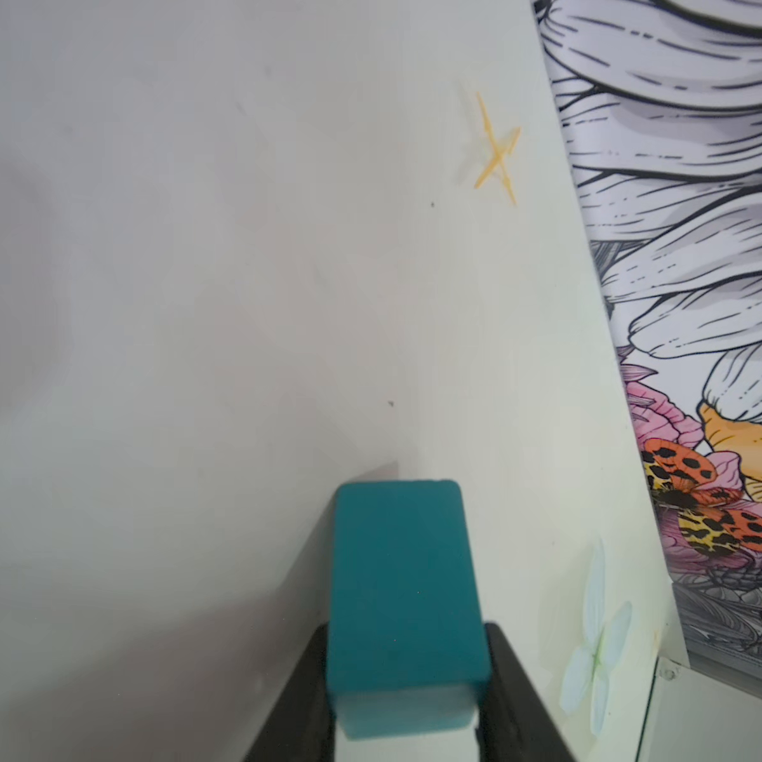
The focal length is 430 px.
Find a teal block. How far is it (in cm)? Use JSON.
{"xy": [407, 665], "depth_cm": 7.6}
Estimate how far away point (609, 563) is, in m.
0.246
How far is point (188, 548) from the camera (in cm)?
7.6
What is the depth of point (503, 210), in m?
0.144
